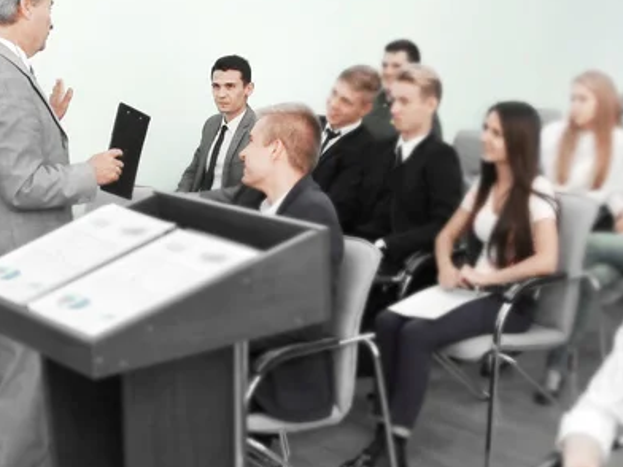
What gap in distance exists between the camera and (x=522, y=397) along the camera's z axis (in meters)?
2.06

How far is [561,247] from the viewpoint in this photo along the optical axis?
5.83ft

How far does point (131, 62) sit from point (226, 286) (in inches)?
64.7

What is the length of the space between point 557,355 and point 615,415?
6.9 inches

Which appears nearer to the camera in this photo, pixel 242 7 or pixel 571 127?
pixel 571 127

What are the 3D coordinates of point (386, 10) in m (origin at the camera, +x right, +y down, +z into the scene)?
(0.18, -0.53, 2.26)

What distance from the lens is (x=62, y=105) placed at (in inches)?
128

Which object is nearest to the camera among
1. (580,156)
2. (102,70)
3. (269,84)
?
(580,156)

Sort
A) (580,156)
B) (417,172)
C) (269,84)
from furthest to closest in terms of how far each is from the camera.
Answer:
(269,84) → (417,172) → (580,156)

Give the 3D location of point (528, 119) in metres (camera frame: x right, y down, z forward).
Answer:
(0.42, -0.22, 1.85)

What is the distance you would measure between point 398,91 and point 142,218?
25.5 inches

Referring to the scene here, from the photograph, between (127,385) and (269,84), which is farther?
(269,84)

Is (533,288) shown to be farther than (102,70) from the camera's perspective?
No

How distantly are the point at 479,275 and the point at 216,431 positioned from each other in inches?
26.1

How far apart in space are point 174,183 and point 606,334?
5.39 feet

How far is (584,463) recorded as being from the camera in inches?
69.2

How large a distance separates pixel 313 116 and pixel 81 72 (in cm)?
117

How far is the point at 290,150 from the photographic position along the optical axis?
270 cm

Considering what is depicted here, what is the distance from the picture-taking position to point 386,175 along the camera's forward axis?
7.77ft

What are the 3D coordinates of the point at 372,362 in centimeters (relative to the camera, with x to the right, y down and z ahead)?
(16, 34, 256)

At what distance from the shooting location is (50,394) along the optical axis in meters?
2.26

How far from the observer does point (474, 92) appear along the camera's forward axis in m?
1.99

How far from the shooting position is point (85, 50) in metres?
3.41
